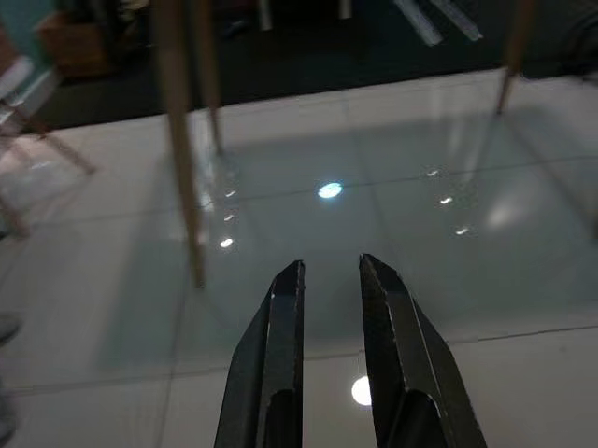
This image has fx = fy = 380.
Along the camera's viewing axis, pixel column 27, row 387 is 34 inches out.
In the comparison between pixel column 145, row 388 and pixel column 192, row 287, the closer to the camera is pixel column 145, row 388.
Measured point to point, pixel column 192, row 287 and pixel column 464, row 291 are 27 inches apart.
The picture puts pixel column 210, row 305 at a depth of 37 inches.
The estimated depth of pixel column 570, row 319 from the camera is 34 inches.
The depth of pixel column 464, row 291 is 36 inches.
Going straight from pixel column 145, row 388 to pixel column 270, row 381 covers 35 inches.
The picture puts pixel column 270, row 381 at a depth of 3 inches.
